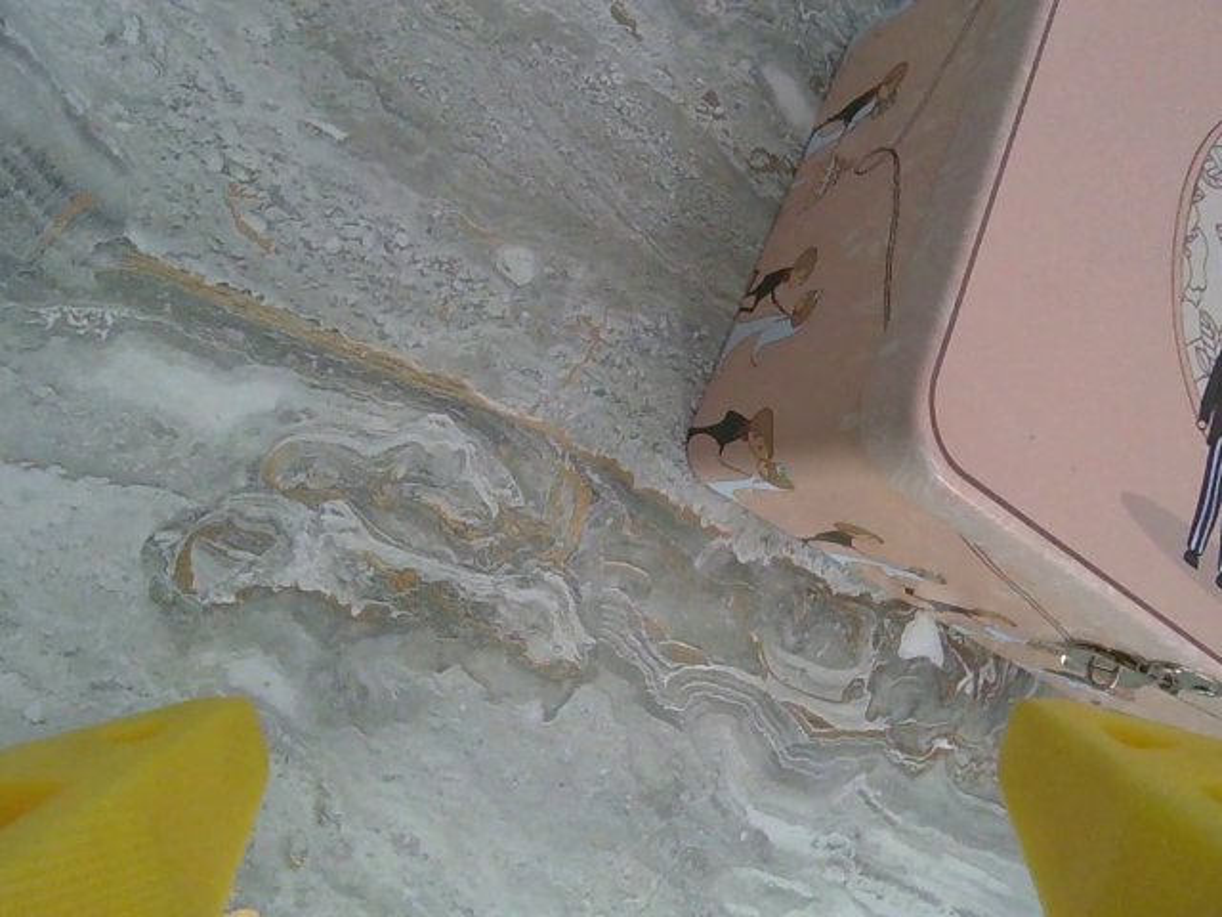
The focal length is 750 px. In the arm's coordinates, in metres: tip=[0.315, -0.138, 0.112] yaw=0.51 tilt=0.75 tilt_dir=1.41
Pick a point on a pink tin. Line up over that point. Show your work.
Pink tin: pixel (993, 287)
Going straight down, the gripper lands at: (417, 644)
Error right in the picture ~ 0.089 m
Error up in the picture ~ 0.075 m
Picture right, in the arm's axes = (cos(yaw), sin(yaw)) = (cos(0.51), sin(0.51)) = (0.873, 0.488)
Picture up, in the arm's axes = (-sin(yaw), cos(yaw)) = (-0.488, 0.873)
Move = error right * picture right + error up * picture up = 0.089 * (0.873, 0.488) + 0.075 * (-0.488, 0.873) = (0.041, 0.109) m
Goal = tip + move = (0.315, -0.138) + (0.041, 0.109) = (0.356, -0.029) m
Length of the move = sqrt(0.041**2 + 0.109**2) = 0.116 m
Lined up already (within 0.02 m)? 0.116 >= 0.02, so no
